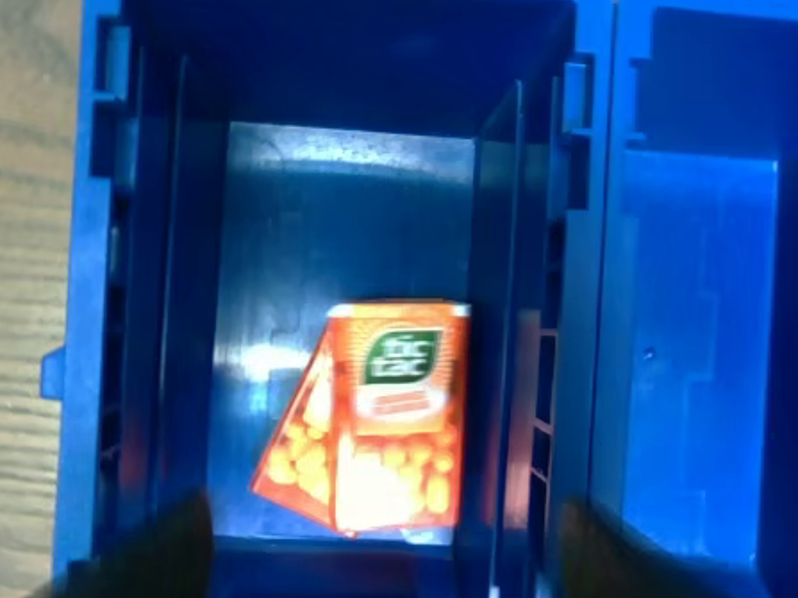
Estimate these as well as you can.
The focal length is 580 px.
(1) Is the separation between the orange box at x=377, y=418 and the tool tip below 10 cm? (Y/N)
Solution: Y
